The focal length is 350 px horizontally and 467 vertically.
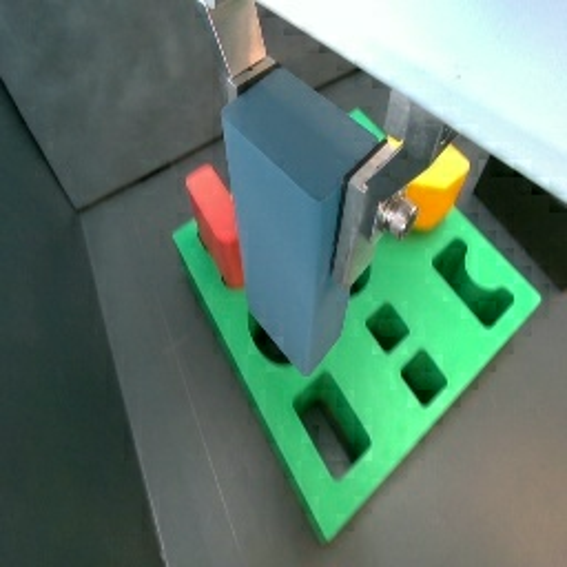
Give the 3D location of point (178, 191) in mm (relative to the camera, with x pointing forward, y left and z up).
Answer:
(413, 117, 84)

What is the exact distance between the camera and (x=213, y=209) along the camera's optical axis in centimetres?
26.5

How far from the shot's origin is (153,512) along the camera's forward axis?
0.27 metres

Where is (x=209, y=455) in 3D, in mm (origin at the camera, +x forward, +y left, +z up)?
(290, 57, -106)

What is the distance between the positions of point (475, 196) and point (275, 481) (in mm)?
324

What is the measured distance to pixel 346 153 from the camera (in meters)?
0.12

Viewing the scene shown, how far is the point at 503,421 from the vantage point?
0.29 m

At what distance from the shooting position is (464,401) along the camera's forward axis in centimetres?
30.0

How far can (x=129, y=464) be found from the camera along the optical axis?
27.8 centimetres

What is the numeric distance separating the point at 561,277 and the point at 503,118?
0.37m

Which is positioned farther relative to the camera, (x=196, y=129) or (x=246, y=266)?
(x=196, y=129)

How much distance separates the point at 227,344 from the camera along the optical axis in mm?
278

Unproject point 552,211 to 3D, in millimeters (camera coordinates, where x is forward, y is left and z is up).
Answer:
(324, -260, 53)

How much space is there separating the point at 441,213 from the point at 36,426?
12.60 inches

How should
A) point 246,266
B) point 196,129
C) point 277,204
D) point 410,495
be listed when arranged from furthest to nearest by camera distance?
point 196,129, point 410,495, point 246,266, point 277,204

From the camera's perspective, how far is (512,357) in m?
0.32

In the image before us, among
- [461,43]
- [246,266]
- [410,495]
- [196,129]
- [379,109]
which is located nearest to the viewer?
[461,43]

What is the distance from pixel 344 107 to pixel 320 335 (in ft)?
1.18

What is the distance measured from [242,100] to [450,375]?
21.7cm

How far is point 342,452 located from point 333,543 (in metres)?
0.05

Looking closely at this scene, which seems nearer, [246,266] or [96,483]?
[246,266]

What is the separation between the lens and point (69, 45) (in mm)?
371

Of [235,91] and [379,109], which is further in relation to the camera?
[379,109]
